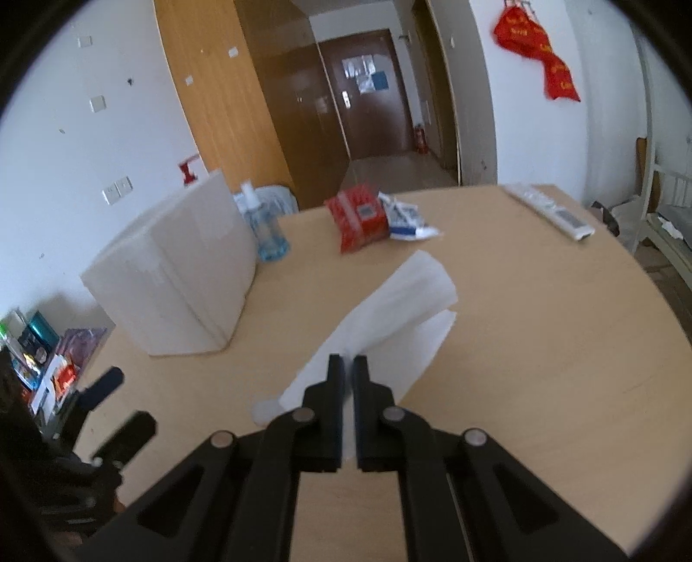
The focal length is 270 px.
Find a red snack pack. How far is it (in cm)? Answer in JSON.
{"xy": [359, 215], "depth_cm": 35.1}
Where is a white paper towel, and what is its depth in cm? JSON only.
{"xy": [400, 327], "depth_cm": 13.3}
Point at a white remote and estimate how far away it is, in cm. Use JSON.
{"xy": [530, 196], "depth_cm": 33.4}
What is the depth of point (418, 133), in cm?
312.6
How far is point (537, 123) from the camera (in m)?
0.968
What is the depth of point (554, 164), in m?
1.101
